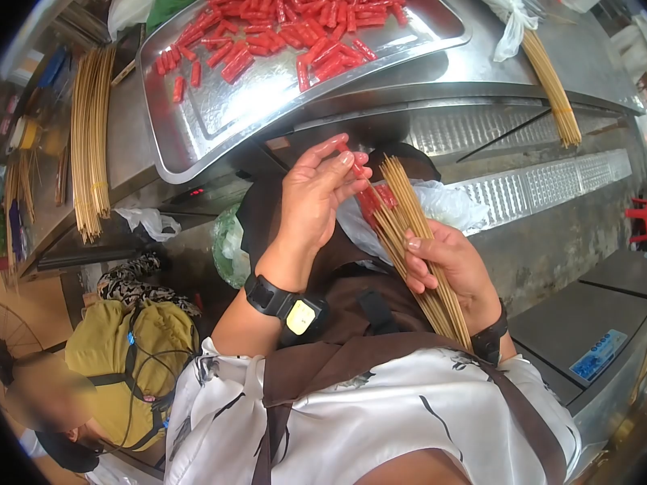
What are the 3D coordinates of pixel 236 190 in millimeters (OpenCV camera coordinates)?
(-264, -154, 707)

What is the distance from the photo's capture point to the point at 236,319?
275 mm

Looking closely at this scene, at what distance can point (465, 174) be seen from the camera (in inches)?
37.87

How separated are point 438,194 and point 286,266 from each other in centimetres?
24.5

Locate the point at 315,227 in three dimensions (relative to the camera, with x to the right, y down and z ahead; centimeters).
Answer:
(-0.8, -1.5, 25.8)

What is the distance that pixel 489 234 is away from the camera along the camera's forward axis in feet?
3.21

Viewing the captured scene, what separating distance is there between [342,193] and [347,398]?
218 mm

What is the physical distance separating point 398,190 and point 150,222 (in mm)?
506

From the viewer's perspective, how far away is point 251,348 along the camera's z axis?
26.7cm

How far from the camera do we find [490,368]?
0.18 meters

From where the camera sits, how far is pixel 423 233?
25.5 centimetres

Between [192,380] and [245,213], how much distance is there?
39.0 centimetres

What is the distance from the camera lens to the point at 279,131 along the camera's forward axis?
31.5cm

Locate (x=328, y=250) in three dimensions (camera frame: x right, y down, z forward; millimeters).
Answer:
(7, 12, 367)

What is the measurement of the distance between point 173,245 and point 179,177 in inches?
41.93

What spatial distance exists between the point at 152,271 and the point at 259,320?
98.6 centimetres

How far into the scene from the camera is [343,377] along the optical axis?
181 mm

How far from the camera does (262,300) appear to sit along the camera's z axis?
264mm
